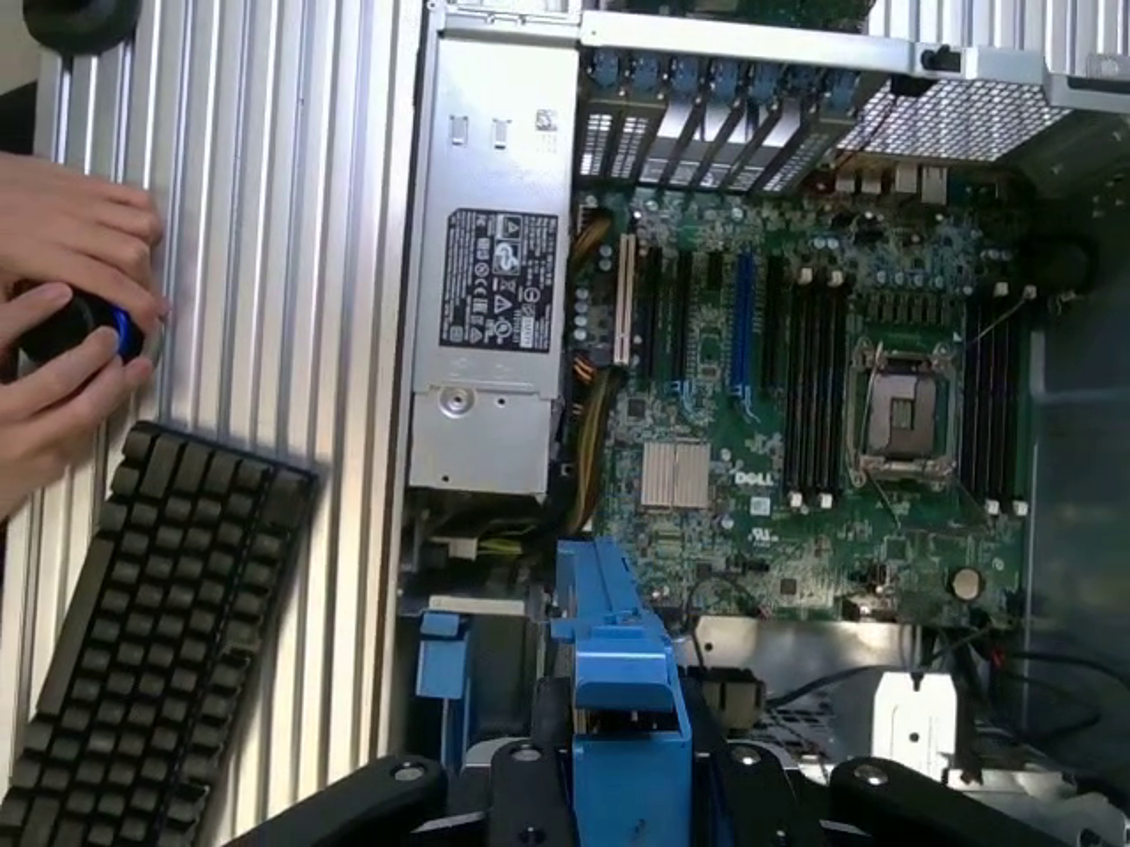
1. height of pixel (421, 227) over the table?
Its height is 0.167 m.
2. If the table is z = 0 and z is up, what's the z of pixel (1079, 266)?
Its height is 0.051 m.
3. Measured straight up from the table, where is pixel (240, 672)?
It's 0.033 m up.
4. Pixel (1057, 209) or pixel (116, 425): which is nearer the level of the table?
Pixel (116, 425) is lower.
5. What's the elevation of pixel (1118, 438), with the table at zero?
Its height is 0.077 m.
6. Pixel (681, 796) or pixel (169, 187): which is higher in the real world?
It's pixel (681, 796).
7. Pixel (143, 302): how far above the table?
Its height is 0.029 m.
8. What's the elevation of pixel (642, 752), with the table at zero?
It's 0.363 m up.
